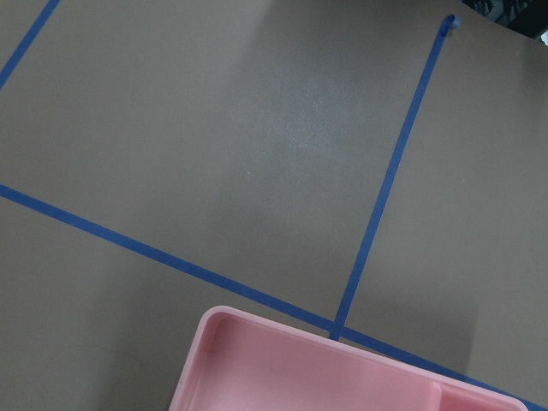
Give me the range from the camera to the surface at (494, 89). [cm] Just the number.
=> 45.3
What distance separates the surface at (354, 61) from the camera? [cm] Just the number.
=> 44.2
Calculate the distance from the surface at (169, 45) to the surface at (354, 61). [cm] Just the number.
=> 20.2
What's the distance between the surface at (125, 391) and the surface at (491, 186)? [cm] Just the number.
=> 41.7
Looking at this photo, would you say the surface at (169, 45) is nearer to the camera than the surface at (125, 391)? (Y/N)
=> N.
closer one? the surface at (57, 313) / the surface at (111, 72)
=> surface at (57, 313)
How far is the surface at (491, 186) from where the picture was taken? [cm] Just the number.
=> 42.7
